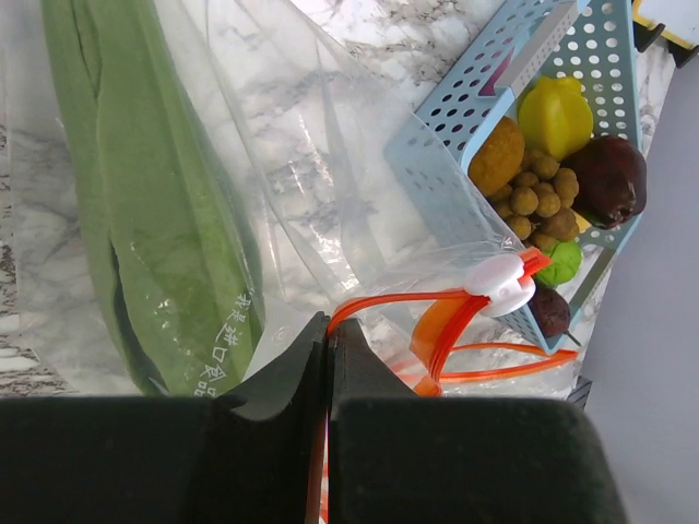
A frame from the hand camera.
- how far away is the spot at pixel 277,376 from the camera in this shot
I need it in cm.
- Relative to the camera, the spot at pixel 277,376 sits at a depth of 8.9 cm.
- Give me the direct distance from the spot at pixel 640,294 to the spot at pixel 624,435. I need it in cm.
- The straight-line distance between the spot at pixel 640,294 and the spot at pixel 624,435 is 27.5 cm.
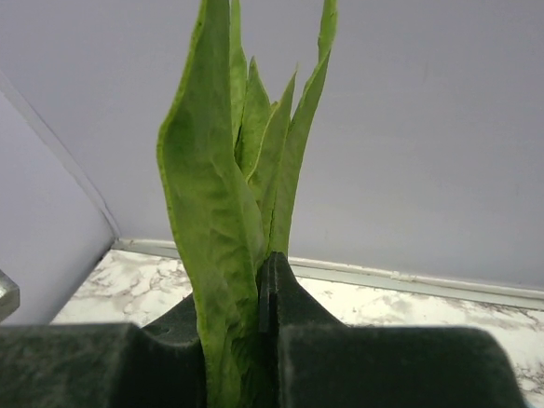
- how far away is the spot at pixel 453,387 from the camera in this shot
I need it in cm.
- Relative to the camera, the spot at pixel 453,387 sits at a depth of 3.0 cm.
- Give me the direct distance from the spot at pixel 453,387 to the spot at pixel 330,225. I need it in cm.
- The straight-line distance between the spot at pixel 453,387 and the spot at pixel 330,225 is 55.2 cm.
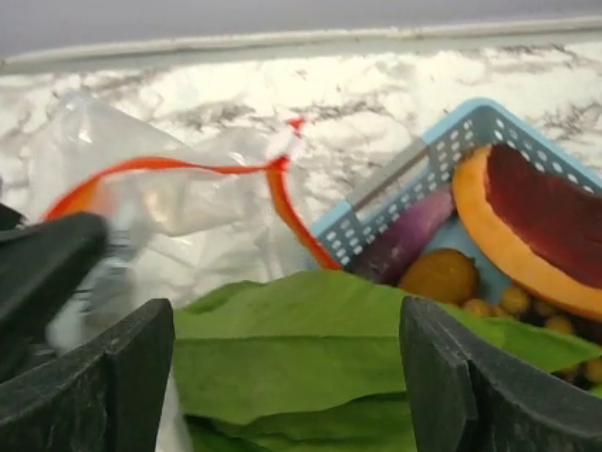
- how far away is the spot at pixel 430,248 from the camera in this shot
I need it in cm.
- Relative to the camera, the spot at pixel 430,248 sits at a depth of 49.2 cm.
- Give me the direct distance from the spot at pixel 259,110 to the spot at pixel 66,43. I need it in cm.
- The straight-line distance between the spot at pixel 259,110 and the spot at pixel 66,43 is 32.2 cm.
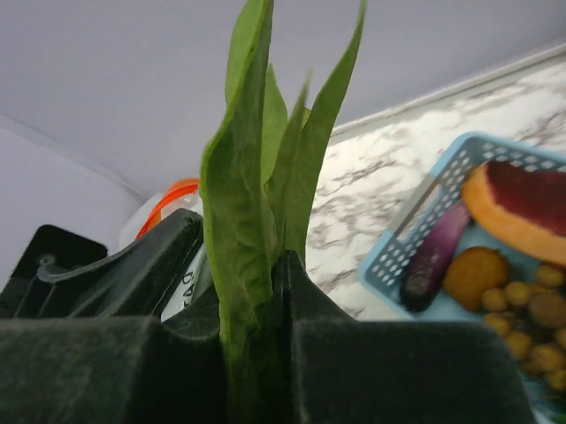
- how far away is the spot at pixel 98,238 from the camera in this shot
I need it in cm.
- Relative to the camera, the spot at pixel 98,238 sits at a depth of 73.3 cm.
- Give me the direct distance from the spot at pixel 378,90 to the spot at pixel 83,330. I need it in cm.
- The straight-line distance between the spot at pixel 378,90 and the spot at pixel 83,330 is 58.1 cm.
